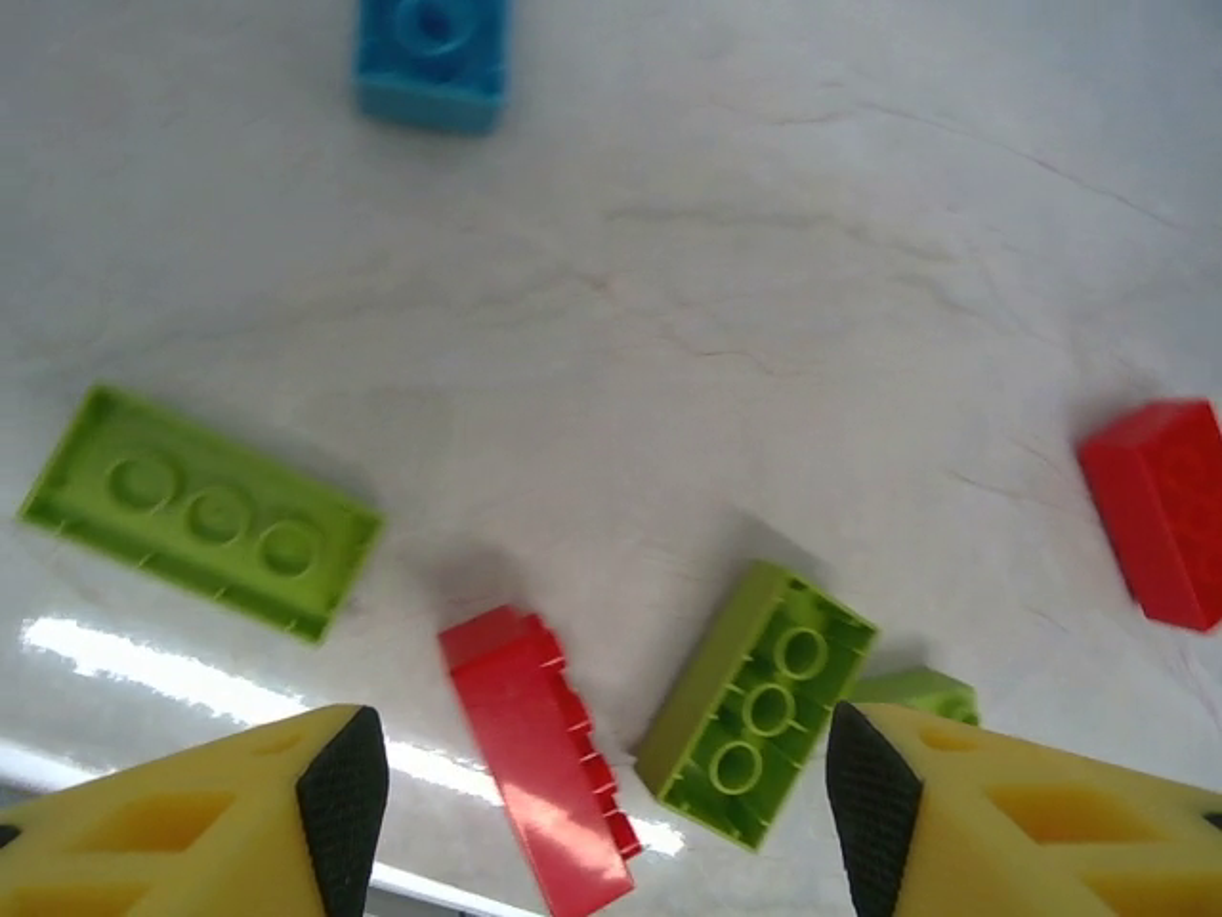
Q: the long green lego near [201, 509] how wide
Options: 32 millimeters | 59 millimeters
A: 32 millimeters
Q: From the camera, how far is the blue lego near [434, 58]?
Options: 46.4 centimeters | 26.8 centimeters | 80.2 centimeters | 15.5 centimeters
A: 15.5 centimeters
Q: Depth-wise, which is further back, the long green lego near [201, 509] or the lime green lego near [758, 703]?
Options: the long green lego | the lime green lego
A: the lime green lego
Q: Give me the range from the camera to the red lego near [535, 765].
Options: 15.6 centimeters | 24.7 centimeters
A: 15.6 centimeters
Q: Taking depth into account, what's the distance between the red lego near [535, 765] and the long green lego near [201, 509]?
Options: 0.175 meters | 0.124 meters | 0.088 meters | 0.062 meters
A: 0.088 meters
